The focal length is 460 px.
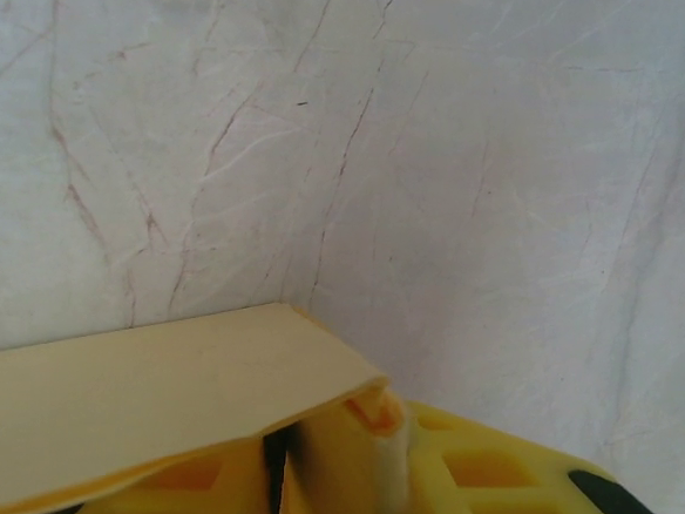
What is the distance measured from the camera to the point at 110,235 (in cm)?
7.2

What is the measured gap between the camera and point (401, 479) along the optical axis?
6.1 centimetres

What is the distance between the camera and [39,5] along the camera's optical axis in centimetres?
6.1

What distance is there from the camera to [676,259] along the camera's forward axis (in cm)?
14.7

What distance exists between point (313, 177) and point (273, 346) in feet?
0.105

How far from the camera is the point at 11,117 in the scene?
62mm

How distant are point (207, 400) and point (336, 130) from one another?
52 millimetres

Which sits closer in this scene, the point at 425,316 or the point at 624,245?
the point at 425,316

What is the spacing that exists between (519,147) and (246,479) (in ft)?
0.289

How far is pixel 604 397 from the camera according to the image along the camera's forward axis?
149 mm

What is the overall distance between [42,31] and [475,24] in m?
0.077

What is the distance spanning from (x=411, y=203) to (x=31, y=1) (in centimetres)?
7.1

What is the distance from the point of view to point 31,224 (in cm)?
6.7

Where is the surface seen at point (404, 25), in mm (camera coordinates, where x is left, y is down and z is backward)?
(-11, -43, -86)

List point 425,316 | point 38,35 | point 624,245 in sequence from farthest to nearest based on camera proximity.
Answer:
point 624,245 → point 425,316 → point 38,35

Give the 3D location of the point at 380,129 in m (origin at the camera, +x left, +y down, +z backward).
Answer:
(-0.007, -0.025, -0.089)

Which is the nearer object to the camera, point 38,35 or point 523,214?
point 38,35

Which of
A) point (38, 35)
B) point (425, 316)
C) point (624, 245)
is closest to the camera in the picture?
point (38, 35)

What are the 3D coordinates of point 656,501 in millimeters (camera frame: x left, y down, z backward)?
(-122, 95, -184)

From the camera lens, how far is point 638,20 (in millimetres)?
113

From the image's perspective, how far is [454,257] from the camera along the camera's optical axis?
4.16 inches

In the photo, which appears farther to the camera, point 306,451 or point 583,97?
point 583,97

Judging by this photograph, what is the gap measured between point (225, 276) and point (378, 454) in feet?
0.134
